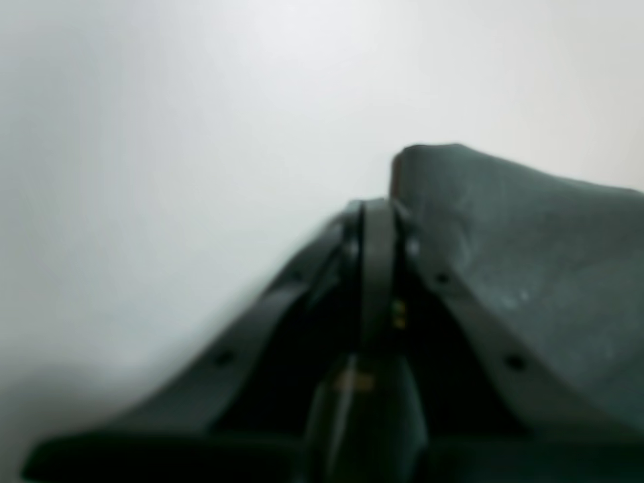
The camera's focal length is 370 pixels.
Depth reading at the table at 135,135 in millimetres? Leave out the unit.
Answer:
89
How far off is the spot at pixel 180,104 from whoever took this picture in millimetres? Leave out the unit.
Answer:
90
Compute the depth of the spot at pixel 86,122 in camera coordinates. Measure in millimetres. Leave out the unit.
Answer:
86
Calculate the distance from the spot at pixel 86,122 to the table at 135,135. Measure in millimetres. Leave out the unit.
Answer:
9
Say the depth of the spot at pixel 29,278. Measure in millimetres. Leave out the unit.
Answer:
89
